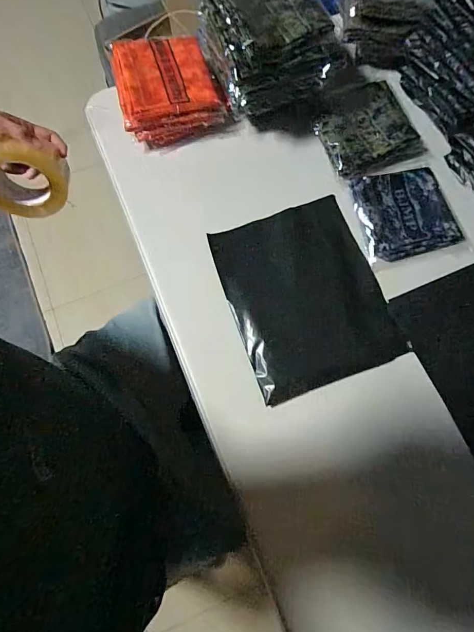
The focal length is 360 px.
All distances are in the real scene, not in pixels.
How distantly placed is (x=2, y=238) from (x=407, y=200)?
1.40m

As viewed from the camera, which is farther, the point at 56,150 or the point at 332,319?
the point at 56,150

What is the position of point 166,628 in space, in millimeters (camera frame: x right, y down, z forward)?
(-190, 842, 988)

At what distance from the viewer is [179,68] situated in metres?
0.50

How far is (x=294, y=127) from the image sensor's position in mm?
531

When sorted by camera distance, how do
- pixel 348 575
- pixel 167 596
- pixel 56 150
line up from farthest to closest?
1. pixel 167 596
2. pixel 56 150
3. pixel 348 575

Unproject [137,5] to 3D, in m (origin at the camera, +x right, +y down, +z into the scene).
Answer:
(-0.336, -1.045, 1.217)

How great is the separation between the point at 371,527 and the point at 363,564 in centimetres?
3.9

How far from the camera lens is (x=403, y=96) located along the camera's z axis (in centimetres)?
55.6

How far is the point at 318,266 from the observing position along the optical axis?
48.8 centimetres

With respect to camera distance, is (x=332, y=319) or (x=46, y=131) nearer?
(x=332, y=319)

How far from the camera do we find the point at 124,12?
1.25m

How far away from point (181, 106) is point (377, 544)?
0.60 m

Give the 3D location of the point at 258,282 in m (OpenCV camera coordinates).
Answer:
(0.029, -0.045, 0.485)

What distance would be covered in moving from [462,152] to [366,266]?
0.21 meters

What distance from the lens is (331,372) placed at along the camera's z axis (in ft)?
1.47

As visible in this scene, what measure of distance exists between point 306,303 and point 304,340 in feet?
0.17

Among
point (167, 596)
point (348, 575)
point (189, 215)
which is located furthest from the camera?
point (167, 596)

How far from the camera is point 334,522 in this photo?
0.43m

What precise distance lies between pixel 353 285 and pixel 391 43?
1.221ft

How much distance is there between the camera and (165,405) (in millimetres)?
578

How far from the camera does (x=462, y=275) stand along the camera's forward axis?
1.601ft

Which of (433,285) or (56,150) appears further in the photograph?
(56,150)
